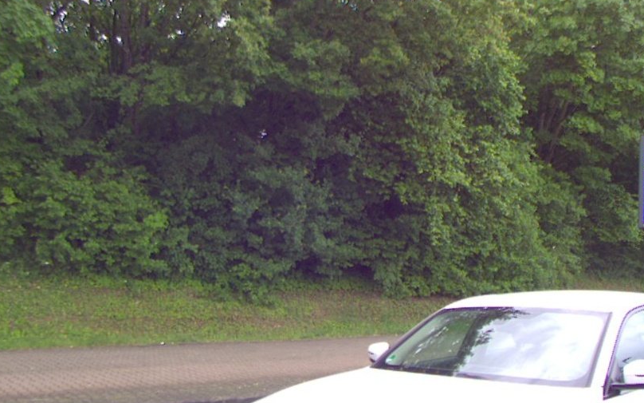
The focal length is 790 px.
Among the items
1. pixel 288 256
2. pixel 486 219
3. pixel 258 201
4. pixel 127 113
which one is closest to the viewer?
pixel 258 201

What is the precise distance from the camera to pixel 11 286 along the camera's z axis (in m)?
16.5

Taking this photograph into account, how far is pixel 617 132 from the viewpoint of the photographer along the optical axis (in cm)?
2712

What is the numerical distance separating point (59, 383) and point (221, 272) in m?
9.52

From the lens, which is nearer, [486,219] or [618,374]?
[618,374]

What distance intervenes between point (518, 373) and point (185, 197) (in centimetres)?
1430

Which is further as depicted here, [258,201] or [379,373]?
[258,201]

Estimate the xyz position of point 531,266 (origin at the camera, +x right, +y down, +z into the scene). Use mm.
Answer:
(6698, 2030, 25751)

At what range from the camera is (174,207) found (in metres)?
19.6

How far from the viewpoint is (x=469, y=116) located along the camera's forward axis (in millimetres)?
22993

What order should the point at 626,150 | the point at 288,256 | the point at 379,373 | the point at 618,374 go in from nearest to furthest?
the point at 618,374 < the point at 379,373 < the point at 288,256 < the point at 626,150

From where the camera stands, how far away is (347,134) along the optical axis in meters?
20.6

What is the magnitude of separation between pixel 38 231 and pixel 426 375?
14.0 m

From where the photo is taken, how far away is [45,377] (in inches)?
415

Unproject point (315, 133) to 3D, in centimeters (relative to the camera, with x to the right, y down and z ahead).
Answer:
(-19, -157, 1957)

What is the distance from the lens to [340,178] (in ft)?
67.7

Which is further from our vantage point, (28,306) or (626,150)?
(626,150)

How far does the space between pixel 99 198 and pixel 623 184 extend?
68.1 ft

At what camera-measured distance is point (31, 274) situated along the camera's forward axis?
1698cm

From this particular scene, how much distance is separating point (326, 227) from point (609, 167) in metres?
17.5

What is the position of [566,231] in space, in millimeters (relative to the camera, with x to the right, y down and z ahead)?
(8700, 1047, 28849)

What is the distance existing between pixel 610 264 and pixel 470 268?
36.0 ft

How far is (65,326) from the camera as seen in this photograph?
1576cm
